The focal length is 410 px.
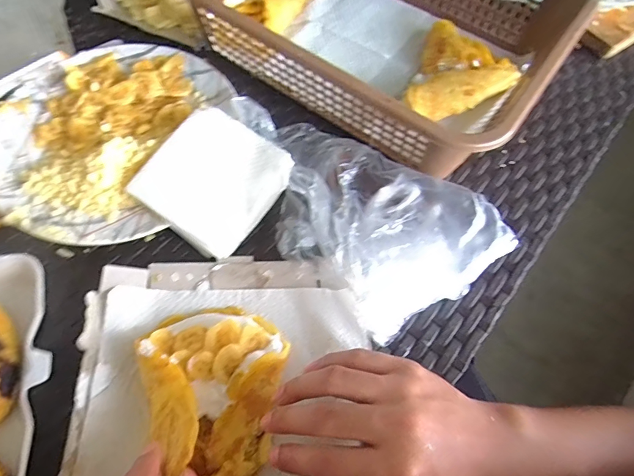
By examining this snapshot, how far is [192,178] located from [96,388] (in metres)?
0.175

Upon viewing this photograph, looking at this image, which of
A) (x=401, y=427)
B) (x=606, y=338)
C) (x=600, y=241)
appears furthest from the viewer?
(x=600, y=241)

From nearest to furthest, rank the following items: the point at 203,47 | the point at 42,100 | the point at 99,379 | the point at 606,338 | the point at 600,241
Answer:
the point at 99,379 < the point at 42,100 < the point at 203,47 < the point at 606,338 < the point at 600,241

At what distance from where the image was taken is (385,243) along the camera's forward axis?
0.288m

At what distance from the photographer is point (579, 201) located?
3.726 feet

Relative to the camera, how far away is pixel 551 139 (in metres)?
0.417

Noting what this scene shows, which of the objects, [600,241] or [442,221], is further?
[600,241]

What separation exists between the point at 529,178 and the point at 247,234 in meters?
0.271

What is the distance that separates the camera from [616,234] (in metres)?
1.095

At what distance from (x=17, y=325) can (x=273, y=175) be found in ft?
0.743

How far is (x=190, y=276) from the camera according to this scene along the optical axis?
334 millimetres

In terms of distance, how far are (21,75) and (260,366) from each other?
0.357 meters

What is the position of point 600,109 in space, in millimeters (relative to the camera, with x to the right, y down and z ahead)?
(301, -136, 435)

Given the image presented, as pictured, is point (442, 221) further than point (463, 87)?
No

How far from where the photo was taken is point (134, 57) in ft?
1.371

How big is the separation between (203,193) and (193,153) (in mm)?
40

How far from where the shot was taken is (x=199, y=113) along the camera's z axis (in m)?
0.366

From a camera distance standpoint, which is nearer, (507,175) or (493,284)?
(493,284)

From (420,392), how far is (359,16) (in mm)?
412

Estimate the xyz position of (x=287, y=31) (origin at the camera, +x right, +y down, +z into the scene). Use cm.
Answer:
(-3.2, -22.5, 44.8)

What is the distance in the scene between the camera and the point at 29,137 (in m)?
0.377

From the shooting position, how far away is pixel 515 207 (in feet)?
1.243

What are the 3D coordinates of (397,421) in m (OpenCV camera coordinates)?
(0.043, 0.099, 0.221)
